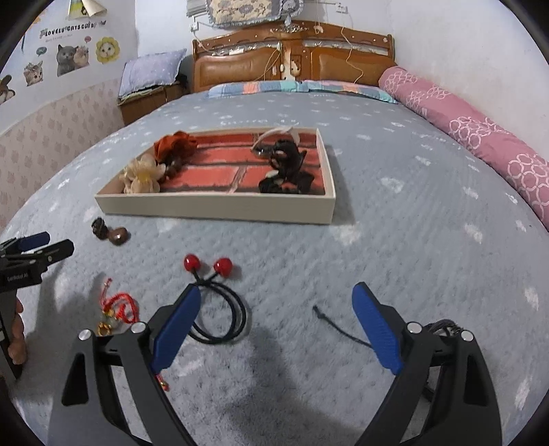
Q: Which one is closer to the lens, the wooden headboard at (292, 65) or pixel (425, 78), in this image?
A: pixel (425, 78)
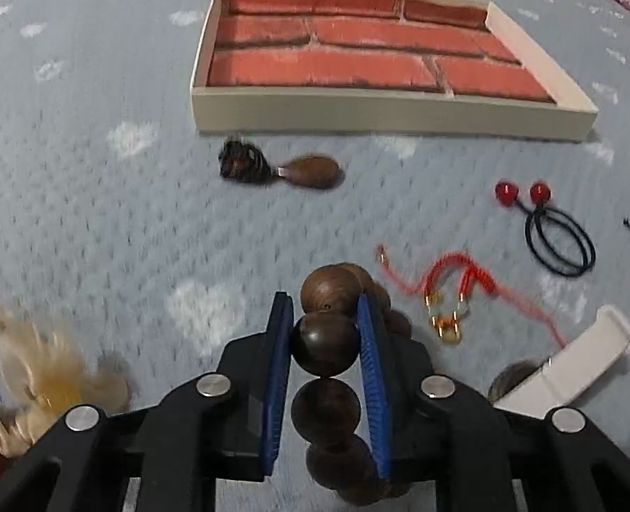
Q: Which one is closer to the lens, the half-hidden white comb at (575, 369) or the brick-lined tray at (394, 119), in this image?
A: the half-hidden white comb
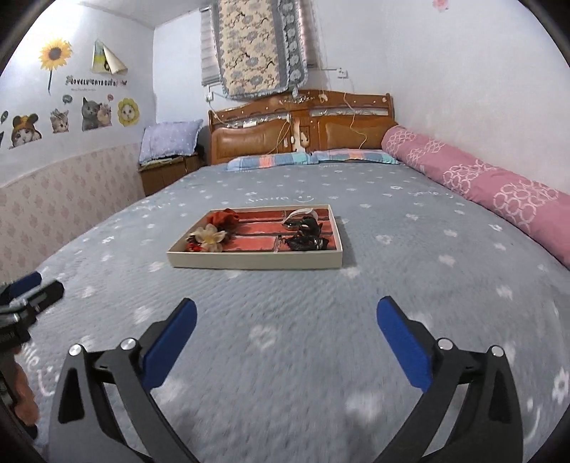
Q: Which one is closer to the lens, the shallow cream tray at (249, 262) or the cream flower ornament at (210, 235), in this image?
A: the shallow cream tray
